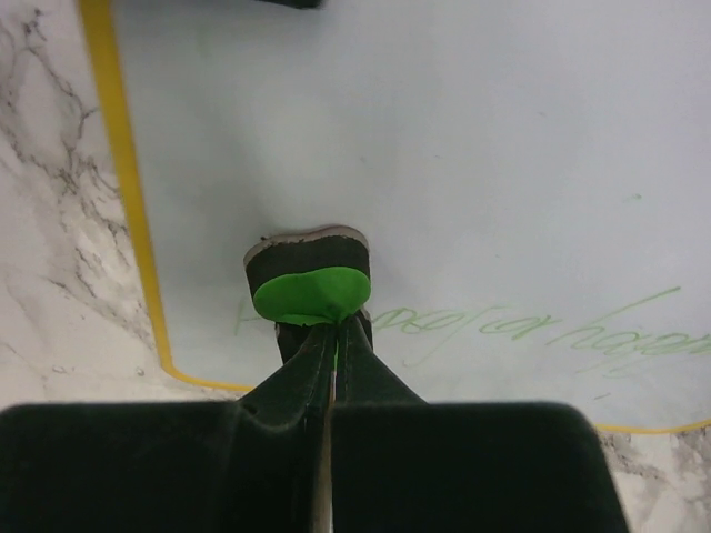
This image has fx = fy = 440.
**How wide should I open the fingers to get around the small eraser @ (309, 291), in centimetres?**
3.7

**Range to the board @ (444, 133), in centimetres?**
10.2

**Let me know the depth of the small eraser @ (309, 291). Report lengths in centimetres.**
13.1

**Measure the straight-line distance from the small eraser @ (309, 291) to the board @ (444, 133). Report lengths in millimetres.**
59

